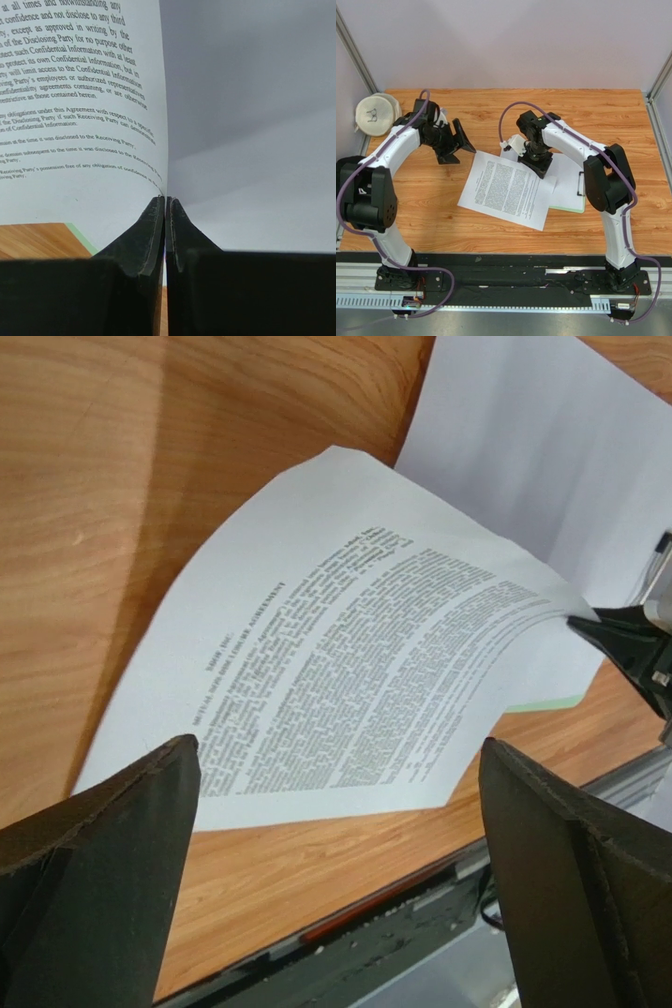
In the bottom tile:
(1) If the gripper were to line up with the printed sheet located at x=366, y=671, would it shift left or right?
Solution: To bring the tool in line with the printed sheet located at x=366, y=671, nudge it right.
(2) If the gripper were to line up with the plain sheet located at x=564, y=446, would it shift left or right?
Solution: To bring the tool in line with the plain sheet located at x=564, y=446, nudge it right.
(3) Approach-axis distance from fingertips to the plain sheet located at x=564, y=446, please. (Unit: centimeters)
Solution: The gripper's remaining advance to be level with the plain sheet located at x=564, y=446 is 22.4cm.
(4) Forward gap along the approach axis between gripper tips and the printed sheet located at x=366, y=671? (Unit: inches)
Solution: Along the gripper's pointing direction, the printed sheet located at x=366, y=671 lies ahead of the fingertips by 5.1in.
